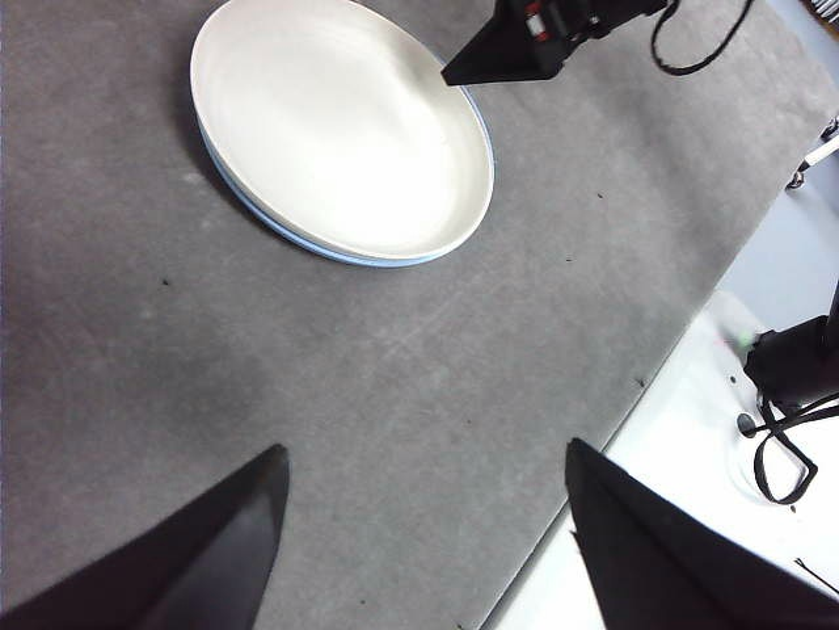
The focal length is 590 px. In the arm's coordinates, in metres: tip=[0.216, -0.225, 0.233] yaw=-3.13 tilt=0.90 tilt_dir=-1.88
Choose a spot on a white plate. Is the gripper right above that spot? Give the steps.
White plate: pixel (331, 117)
Where the gripper would land: (275, 560)
Error right in the picture ≈ 0.001 m
Error up in the picture ≈ 0.275 m
Picture right, in the arm's axes = (cos(yaw), sin(yaw)) = (cos(-3.13), sin(-3.13)) = (-1.000, -0.012)
Picture up, in the arm's axes = (-sin(yaw), cos(yaw)) = (0.012, -1.000)
Move = error right × picture right + error up × picture up = 0.001 × (-1.000, -0.012) + 0.275 × (0.012, -1.000) = (0.002, -0.275) m
New position = tip + move = (0.216, -0.225) + (0.002, -0.275) = (0.218, -0.500) m
Length of the move = √(0.002² + (-0.275)²) = 0.275 m
Lined up (within 0.02 m)? 0.275 ≥ 0.02, so no
